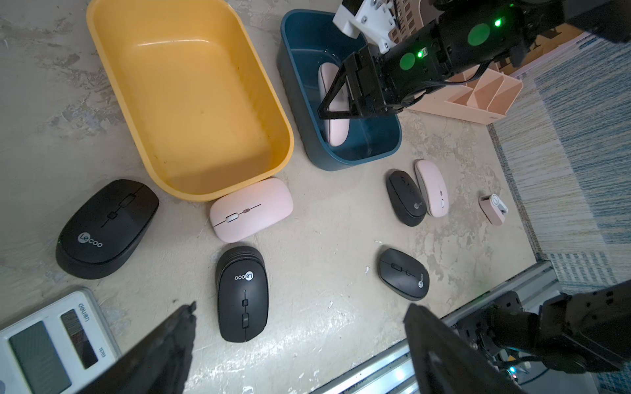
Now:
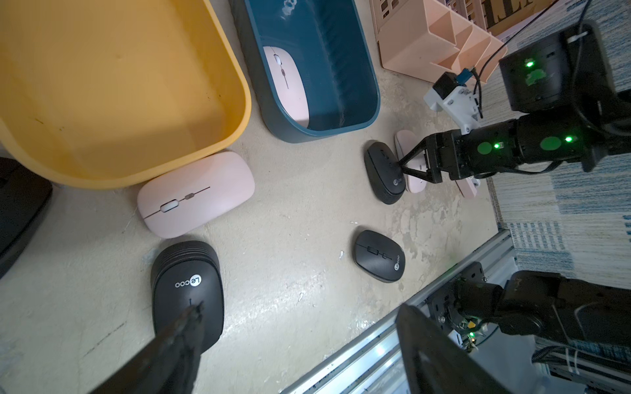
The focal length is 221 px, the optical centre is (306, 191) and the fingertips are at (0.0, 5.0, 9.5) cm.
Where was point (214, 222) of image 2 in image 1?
[261, 233]
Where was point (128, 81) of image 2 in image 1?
[208, 128]
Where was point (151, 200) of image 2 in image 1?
[219, 213]
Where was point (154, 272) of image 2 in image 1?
[218, 268]
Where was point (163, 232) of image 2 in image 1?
[225, 238]
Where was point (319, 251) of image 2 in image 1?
[346, 265]
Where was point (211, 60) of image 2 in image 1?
[265, 110]
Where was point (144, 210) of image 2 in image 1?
[214, 220]
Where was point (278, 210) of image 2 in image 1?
[311, 226]
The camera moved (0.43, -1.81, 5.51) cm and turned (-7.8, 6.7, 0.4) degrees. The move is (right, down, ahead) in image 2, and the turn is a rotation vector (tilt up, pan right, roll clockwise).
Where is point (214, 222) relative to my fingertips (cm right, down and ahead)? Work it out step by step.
Same point in image 1: (261, 233)
Lens distortion: small
Without the rotation = (261, 233) rotated by (7.8, -6.7, -0.4) degrees = (234, 204)
Parallax in x = 234 - 214 = 20 px
Pixels from centre = 234 - 306 = -72 px
Depth = (focal length · move right - pixels from centre · move ahead) / parallax = (221 · 0.43 - (-72) · 5.51) / 20 = (95.03 - (-396.72)) / 20 = 491.75 / 20 = 24.6 cm
Right of the camera ≈ -10.3 cm
Down from the camera ≈ 3.2 cm
From the fingertips = (right, down, depth) - fingertips = (-10.3, 3.2, 24.6) - (0.0, 5.0, 9.5) = (-10.3, -1.8, 15.1) cm
Between the fingers? no
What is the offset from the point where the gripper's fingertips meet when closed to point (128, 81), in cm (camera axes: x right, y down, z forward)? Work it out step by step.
Same point in image 1: (208, 128)
Lens distortion: small
Without the rotation = (208, 128) rotated by (7.8, -6.7, -0.4) degrees = (168, 89)
Parallax in x = 168 - 128 = 40 px
Pixels from centre = 168 - 306 = -138 px
Depth = (focal length · move right - pixels from centre · move ahead) / parallax = (221 · 0.43 - (-138) · 5.51) / 40 = (95.03 - (-760.38)) / 40 = 855.41 / 40 = 21.4 cm
Right of the camera ≈ -17.2 cm
Down from the camera ≈ -10.1 cm
From the fingertips = (right, down, depth) - fingertips = (-17.2, -10.1, 21.4) - (0.0, 5.0, 9.5) = (-17.2, -15.1, 11.9) cm
Between the fingers? no
